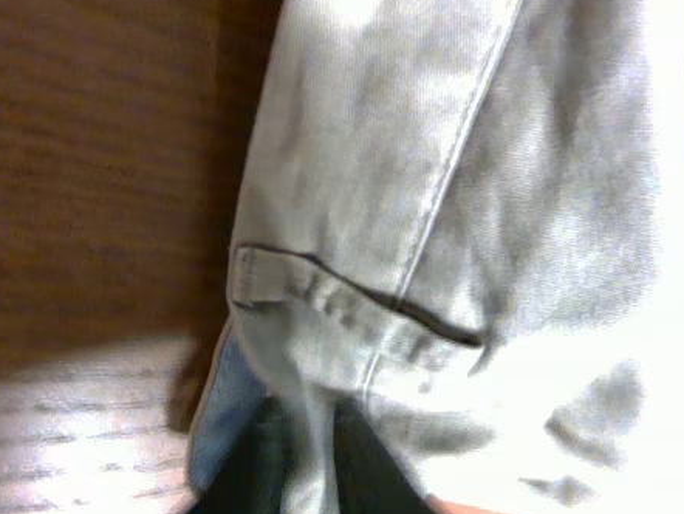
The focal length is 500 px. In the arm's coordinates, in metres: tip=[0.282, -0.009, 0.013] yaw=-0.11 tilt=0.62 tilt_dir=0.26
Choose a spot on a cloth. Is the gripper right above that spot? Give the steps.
Cloth: at (486, 287)
Where the gripper would land: (305, 421)
Gap right in the image ≈ 0.037 m
Gap up in the image ≈ 0.023 m
Image right, in the arm's axes = (cos(yaw), sin(yaw)) = (cos(-0.11), sin(-0.11)) = (0.994, -0.110)
Image up, in the arm's axes = (-sin(yaw), cos(yaw)) = (0.110, 0.994)
Move = gap right × image right + gap up × image up = 0.037 × (0.994, -0.110) + 0.023 × (0.110, 0.994) = (0.039, 0.019) m
New position = tip + move = (0.282, -0.009) + (0.039, 0.019) = (0.321, 0.010) m
Length of the move = √(0.039² + 0.019²) = 0.043 m
Lined up (within 0.02 m)? 0.043 ≥ 0.02, so no
